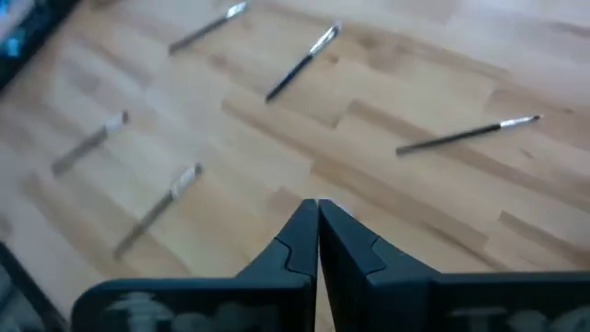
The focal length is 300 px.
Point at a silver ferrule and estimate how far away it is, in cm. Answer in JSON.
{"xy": [333, 32], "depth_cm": 39.2}
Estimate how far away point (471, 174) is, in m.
0.30
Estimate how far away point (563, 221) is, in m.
0.27
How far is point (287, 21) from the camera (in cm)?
41.8
